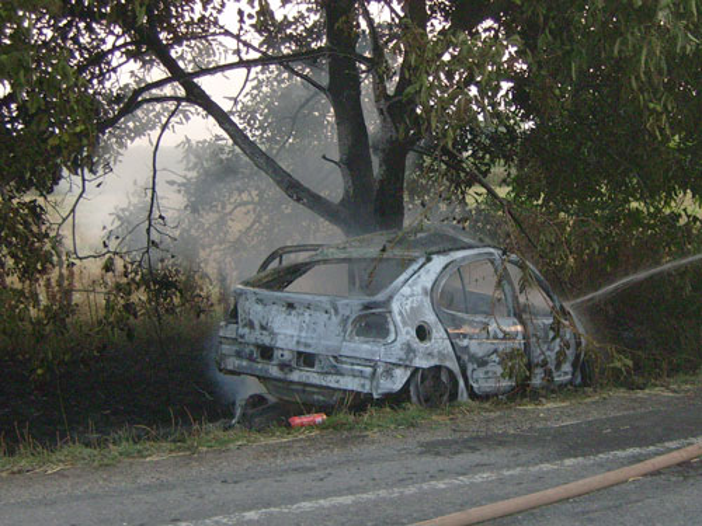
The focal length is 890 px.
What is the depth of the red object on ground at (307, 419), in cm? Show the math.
Opposite edges: (288, 422), (327, 418)
Physical size: about 29.7 cm
Apparent size = sqrt((327 - 288)^2 + (422 - 418)^2) = 39 px
Distance from the camera = focal length * physical size / apparent size = 890 * 29.7 / 39 = 677.8 cm
